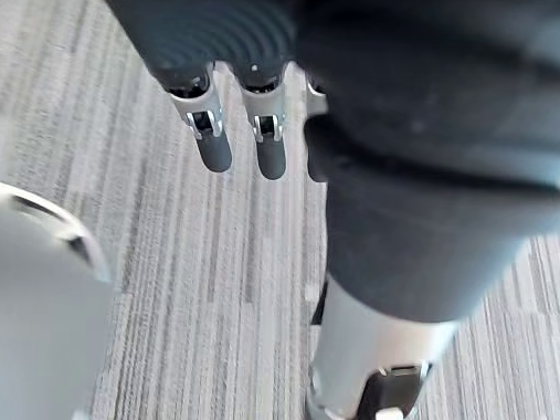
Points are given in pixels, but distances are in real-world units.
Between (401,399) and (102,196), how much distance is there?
0.55 m

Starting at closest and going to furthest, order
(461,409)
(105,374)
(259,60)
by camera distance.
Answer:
(259,60) < (105,374) < (461,409)

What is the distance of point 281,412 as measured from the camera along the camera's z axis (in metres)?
0.57

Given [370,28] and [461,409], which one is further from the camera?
[461,409]

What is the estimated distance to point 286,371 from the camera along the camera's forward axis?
0.59m

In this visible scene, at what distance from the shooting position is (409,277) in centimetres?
6.6

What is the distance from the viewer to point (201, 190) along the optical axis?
0.63 metres

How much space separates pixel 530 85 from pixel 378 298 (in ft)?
0.15

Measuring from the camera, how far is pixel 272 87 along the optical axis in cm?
12.3

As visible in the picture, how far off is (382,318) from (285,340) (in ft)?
1.91

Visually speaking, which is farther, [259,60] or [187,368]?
[187,368]

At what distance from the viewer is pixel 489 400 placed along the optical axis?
0.78 m

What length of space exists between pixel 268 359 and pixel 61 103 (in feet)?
1.76

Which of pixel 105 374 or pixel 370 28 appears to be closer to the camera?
pixel 370 28

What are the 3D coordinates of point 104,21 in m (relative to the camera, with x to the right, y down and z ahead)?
(-0.303, -0.326, 0.647)

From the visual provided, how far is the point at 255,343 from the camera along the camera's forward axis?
586 mm

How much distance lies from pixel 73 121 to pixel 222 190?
0.820 feet

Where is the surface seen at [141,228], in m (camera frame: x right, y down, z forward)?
(-0.221, 0.031, 0.568)

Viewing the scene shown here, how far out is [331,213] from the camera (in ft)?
0.23

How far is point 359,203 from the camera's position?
0.200 ft

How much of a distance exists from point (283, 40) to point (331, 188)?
0.096 feet

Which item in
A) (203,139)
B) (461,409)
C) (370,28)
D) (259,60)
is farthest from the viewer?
(461,409)

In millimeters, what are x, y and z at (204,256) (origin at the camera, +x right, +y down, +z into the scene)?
(-129, 83, 594)
